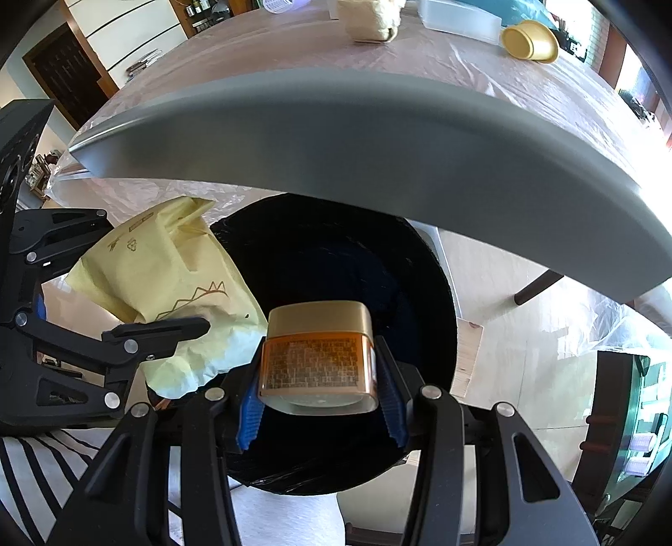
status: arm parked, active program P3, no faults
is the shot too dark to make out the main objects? No, it's well lit and the main objects are easy to see, though the bright spots at the right are washed out.
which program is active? P3
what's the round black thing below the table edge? It looks like a bin with a black liner in it.
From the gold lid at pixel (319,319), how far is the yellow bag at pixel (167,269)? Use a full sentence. The real-world distance between the gold lid at pixel (319,319) and the yellow bag at pixel (167,269) is approximately 6.8 cm.
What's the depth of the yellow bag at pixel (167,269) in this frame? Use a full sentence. Along the camera's viewing axis, the yellow bag at pixel (167,269) is 9.7 cm out.
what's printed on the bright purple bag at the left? The bag at the left is pale yellow, not purple, and it has a zigzag line drawing on it.
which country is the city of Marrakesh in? Morocco
